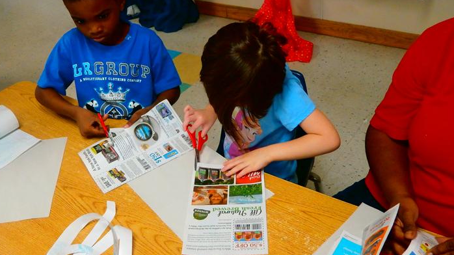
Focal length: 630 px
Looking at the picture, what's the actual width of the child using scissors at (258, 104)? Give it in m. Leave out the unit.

0.24

